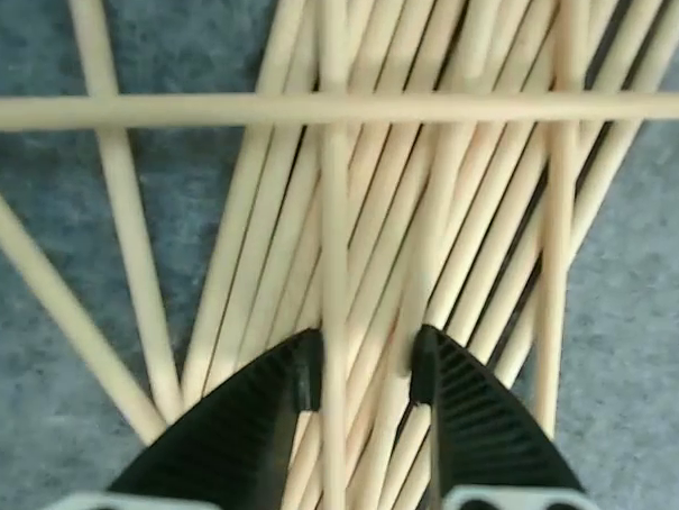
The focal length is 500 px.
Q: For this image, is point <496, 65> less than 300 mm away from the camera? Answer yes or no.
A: yes
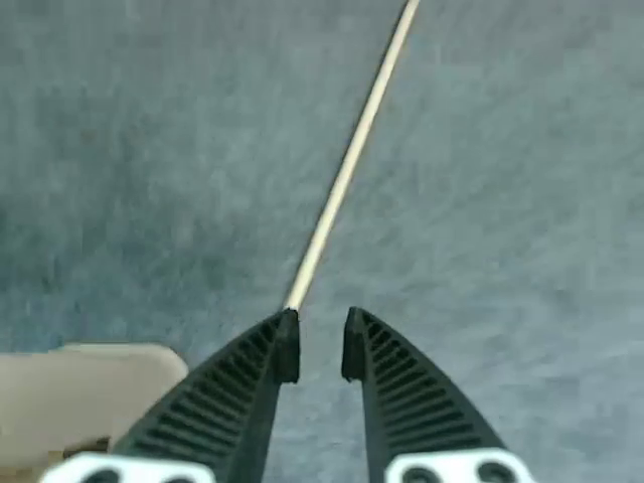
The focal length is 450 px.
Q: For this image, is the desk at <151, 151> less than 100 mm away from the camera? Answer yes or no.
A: no
